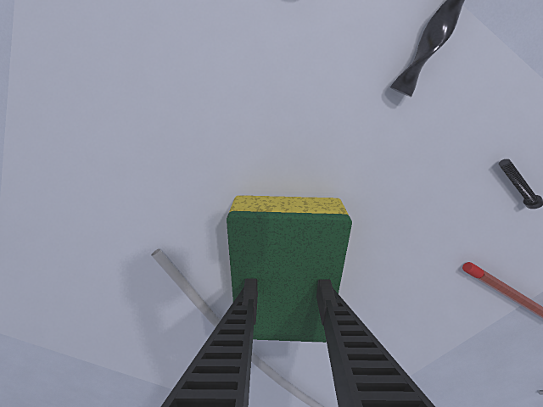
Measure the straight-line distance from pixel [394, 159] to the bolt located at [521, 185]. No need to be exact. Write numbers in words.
three inches

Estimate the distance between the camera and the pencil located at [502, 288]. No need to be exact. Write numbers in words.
six inches

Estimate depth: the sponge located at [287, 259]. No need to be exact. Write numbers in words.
five inches

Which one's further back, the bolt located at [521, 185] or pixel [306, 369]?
pixel [306, 369]

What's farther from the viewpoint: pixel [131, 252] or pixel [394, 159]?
pixel [131, 252]

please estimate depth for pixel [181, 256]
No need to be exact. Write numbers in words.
seven inches

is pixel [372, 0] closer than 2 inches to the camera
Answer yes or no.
no

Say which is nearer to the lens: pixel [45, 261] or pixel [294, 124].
pixel [294, 124]

